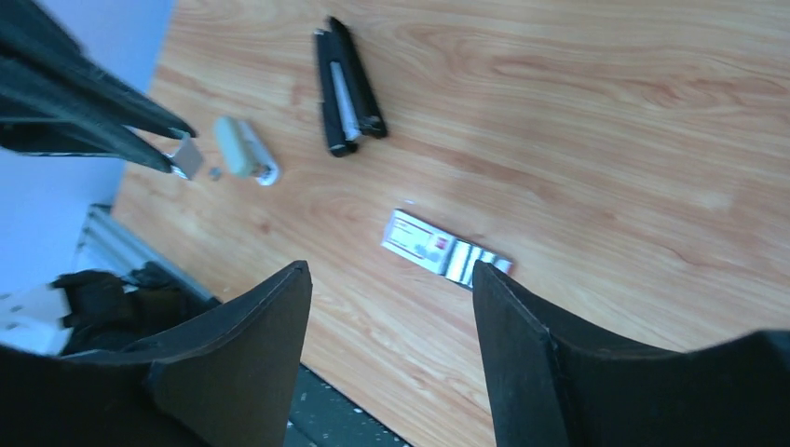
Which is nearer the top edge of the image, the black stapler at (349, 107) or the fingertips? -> The black stapler at (349, 107) is closer to the top edge than the fingertips.
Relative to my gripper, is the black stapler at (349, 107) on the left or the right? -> Easy: left.
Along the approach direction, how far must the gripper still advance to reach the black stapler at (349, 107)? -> Still 27.6 cm.
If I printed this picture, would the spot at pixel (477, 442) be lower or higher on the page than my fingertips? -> In the picture, the spot at pixel (477, 442) appears lower than the fingertips.
